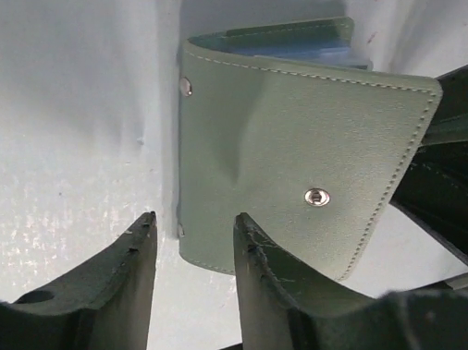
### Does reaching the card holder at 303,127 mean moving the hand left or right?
It's right for the card holder at 303,127.

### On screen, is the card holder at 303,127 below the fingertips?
No.

